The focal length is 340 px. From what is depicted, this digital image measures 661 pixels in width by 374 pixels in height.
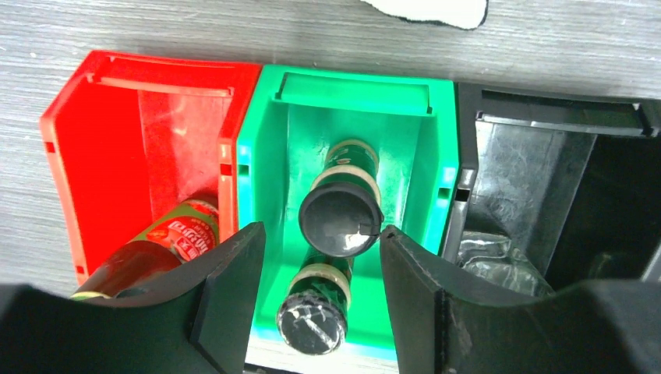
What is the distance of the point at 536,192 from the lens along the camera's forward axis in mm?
253

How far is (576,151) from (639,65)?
62 mm

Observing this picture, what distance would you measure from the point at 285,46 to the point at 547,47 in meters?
0.18

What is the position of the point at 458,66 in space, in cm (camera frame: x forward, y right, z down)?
(23.0, 9.1, -8.6)

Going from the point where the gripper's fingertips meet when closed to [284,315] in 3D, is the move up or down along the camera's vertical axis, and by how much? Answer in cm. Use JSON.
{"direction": "down", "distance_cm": 5.2}

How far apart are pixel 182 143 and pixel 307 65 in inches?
4.76

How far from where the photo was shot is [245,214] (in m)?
0.20

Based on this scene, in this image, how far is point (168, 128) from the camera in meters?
0.27

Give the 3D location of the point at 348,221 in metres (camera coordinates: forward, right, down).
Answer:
(0.160, 0.011, 0.014)

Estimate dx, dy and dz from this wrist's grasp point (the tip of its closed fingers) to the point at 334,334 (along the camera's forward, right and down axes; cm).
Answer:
(3.7, 0.7, 6.1)

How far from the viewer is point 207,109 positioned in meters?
0.26

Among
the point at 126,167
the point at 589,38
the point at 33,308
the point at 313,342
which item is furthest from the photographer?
the point at 126,167

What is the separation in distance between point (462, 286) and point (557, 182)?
0.22m

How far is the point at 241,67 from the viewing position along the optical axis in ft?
0.70

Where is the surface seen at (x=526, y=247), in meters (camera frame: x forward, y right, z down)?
(0.270, 0.161, 0.045)

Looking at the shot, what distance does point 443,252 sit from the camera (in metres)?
0.20

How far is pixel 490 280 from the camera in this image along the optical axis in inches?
9.07

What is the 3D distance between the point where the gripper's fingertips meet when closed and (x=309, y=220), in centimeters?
1.5

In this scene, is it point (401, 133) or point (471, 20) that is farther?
point (401, 133)

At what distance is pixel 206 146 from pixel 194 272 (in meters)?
0.20

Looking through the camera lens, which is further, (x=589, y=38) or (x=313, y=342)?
(x=589, y=38)

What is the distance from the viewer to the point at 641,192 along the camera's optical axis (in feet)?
0.63

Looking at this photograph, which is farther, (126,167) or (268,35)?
(126,167)

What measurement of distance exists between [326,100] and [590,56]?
176 millimetres

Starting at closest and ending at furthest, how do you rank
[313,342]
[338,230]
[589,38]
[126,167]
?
[338,230]
[313,342]
[589,38]
[126,167]

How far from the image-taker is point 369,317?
249mm

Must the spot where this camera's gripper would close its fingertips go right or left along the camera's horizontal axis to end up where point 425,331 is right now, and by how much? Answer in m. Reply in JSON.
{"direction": "right", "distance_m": 0.028}
